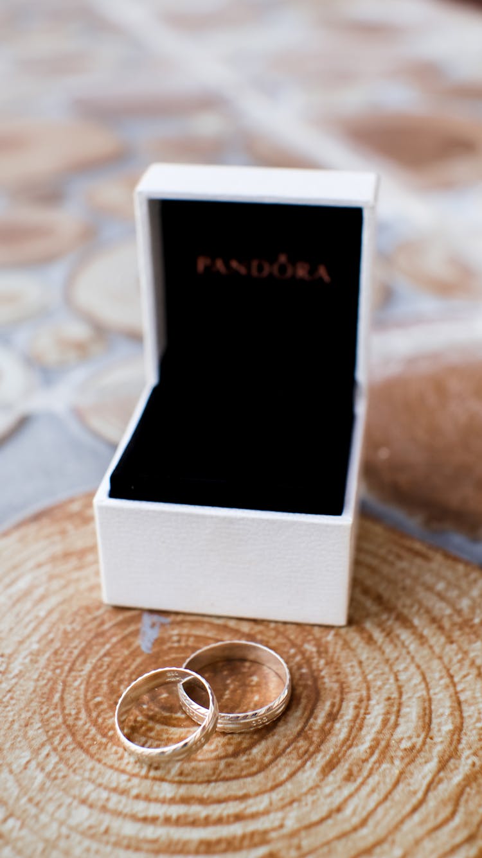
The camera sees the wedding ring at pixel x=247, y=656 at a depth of 0.250 m.
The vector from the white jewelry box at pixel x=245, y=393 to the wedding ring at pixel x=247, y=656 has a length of 0.055 m.
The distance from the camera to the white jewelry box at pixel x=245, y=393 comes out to 0.275 m.
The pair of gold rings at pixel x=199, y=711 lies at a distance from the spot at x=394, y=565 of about 0.056 m.
